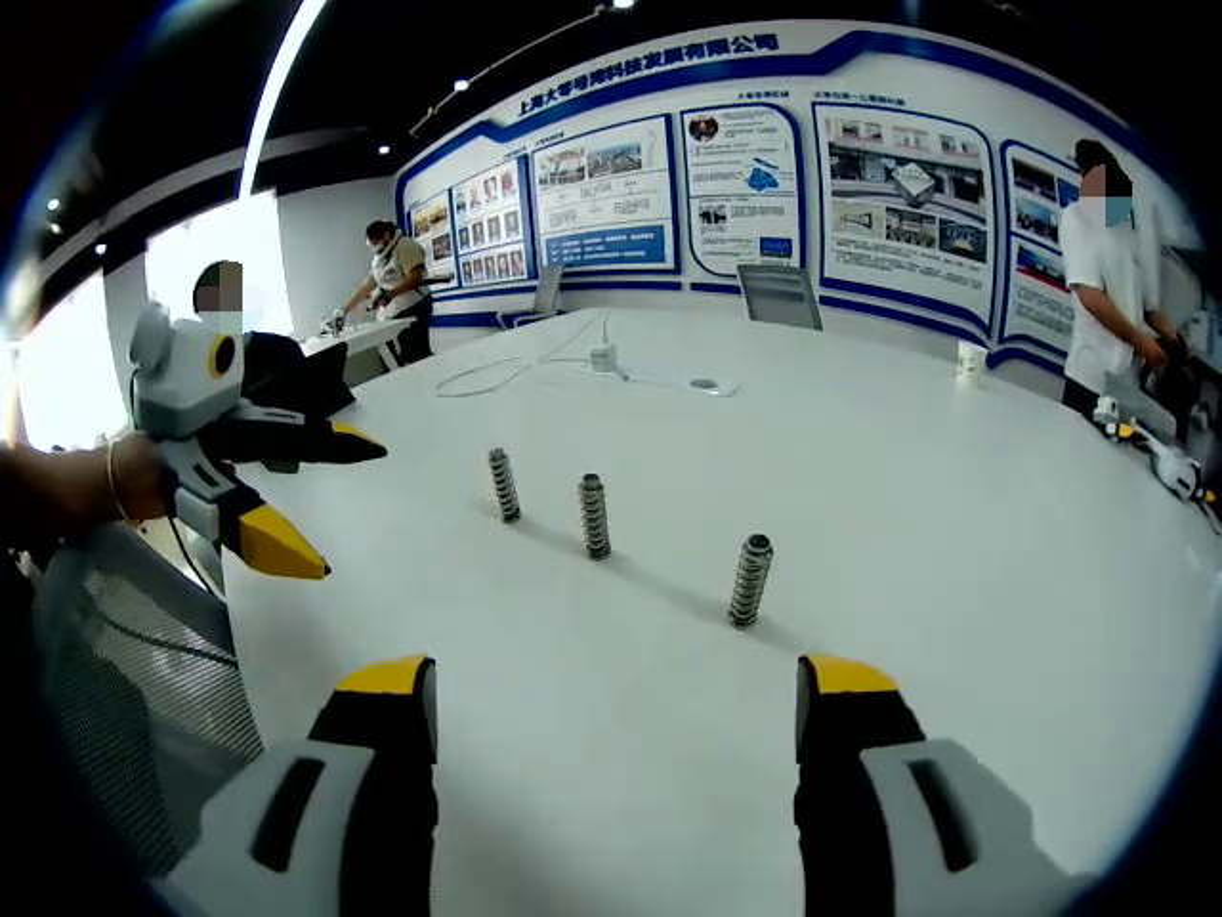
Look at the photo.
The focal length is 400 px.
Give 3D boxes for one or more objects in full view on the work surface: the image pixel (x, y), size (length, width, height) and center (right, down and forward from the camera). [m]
- metal spring: [755, 558]; [0.016, 0.010, 0.057]; [0.070, 0.066, 0.188] m

